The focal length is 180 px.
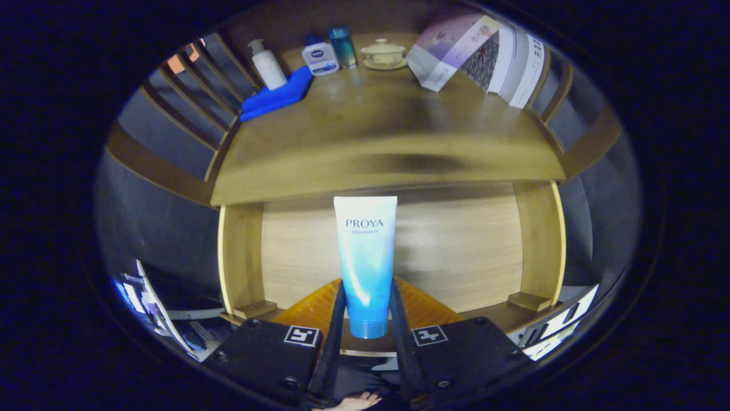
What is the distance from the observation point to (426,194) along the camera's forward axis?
0.279 m

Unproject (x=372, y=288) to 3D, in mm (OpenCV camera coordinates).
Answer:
(1, 62, 114)

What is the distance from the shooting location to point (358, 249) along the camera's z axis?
4.38 inches

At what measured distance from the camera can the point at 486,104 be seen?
19.6 cm

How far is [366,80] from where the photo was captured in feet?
0.792

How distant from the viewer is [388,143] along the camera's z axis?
193 millimetres

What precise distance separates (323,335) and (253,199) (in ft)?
0.664

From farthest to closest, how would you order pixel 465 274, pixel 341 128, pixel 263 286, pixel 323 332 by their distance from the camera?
pixel 263 286 → pixel 465 274 → pixel 341 128 → pixel 323 332

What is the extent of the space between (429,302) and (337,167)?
0.553 feet

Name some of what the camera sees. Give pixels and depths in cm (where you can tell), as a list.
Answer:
- leaflets (485, 54)
- lidded bowl (383, 54)
- blue cloth (276, 94): 23.0 cm
- blue-and-white cosmetic tube (365, 262): 11.2 cm
- countertop (376, 137): 19.7 cm
- drawer (456, 248): 25.1 cm

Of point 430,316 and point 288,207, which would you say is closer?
point 430,316

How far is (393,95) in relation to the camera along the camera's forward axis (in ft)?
0.716

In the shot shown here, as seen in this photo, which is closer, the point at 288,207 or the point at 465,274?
the point at 465,274

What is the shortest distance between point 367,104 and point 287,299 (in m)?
0.387

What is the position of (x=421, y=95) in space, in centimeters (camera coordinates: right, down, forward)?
(7.6, -19.0, 21.3)

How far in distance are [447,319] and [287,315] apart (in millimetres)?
85

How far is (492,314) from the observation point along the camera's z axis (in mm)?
183

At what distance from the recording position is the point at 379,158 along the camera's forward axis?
18.8 centimetres
